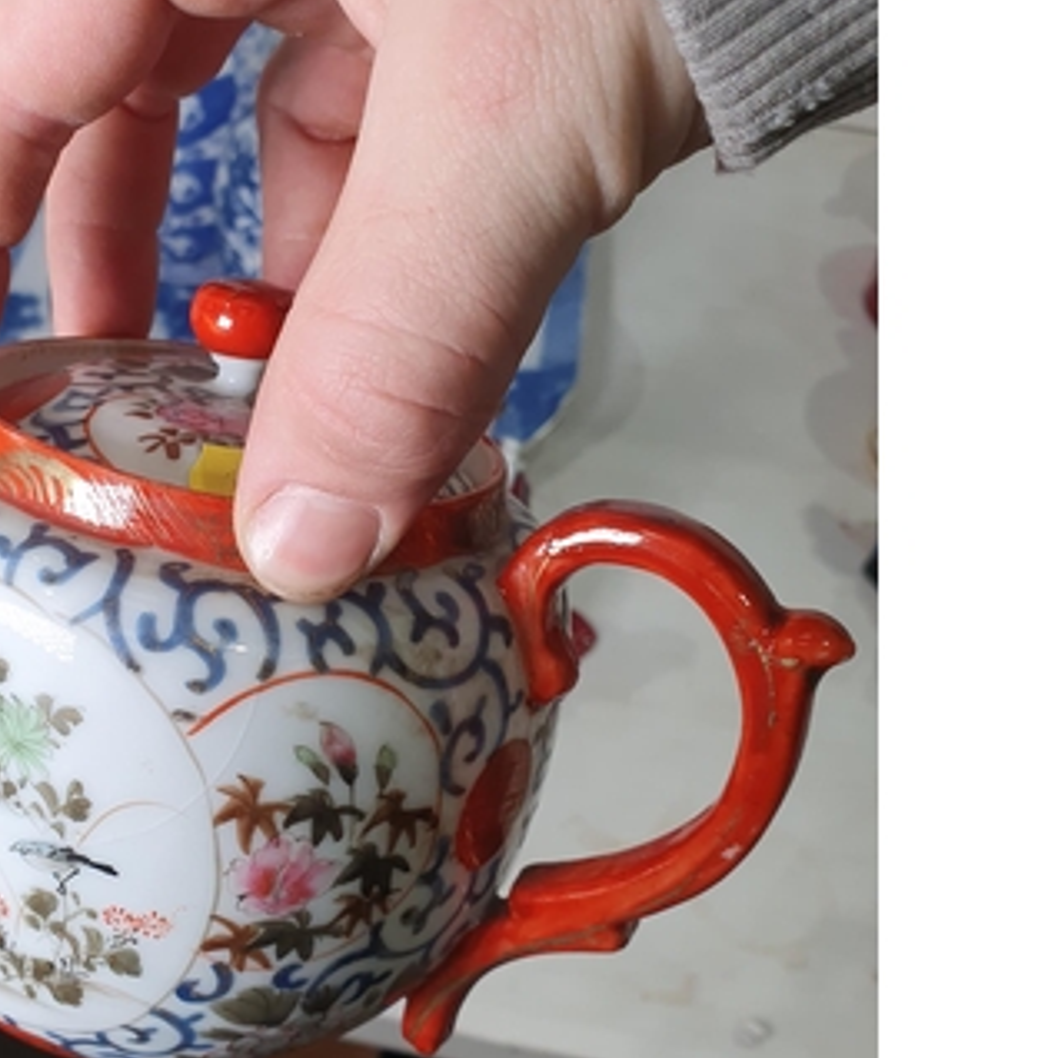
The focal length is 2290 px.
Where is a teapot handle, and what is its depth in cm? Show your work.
Pixel: (697, 843)
Opposite edges: (430, 1049), (730, 550)
Size in the image = √((730 − 430)² + (1049 − 550)²) = 582 px
Actual size ≈ 9.0 cm
Distance from the camera = focal length × actual size / size in the image = 2290 × 9.0 / 582 = 35.4 cm
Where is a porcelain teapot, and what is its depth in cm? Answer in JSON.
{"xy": [217, 710], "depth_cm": 33.7}
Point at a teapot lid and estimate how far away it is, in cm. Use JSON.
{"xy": [161, 434], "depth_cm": 36.0}
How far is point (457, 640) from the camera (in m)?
0.351
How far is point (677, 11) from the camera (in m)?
0.310
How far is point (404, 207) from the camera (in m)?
0.314
